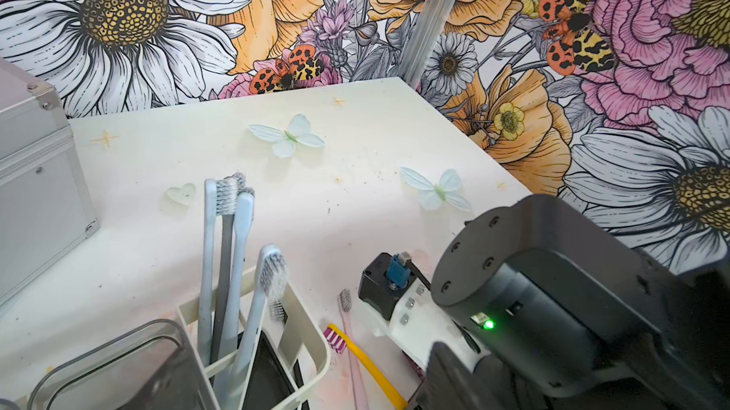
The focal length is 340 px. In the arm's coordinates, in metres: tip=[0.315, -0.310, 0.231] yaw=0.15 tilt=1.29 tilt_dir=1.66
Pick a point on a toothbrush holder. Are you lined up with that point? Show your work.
Toothbrush holder: at (315, 353)
Spot straight below the gripper: below the picture
Error right in the picture ≈ 0.028 m
Error up in the picture ≈ 0.053 m
Picture right, in the arm's axes = (cos(yaw), sin(yaw)) = (cos(0.15), sin(0.15)) = (0.989, 0.149)
Picture up, in the arm's axes = (-sin(yaw), cos(yaw)) = (-0.149, 0.989)
Move = error right × picture right + error up × picture up = 0.028 × (0.989, 0.149) + 0.053 × (-0.149, 0.989) = (0.020, 0.057) m
New position = tip + move = (0.315, -0.310) + (0.020, 0.057) = (0.335, -0.253) m
Distance to move = √(0.020² + 0.057²) = 0.060 m
Lined up (within 0.02 m)? 0.060 ≥ 0.02, so no
